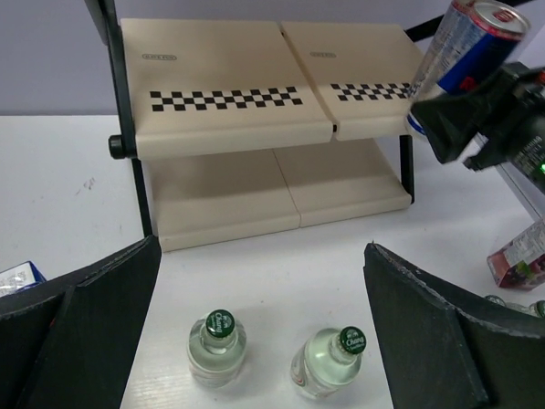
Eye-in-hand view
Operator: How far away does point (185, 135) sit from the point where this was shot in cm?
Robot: Close to 38.6cm.
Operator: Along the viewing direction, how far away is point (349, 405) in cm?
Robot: 46.3cm.
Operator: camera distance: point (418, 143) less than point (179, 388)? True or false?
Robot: false
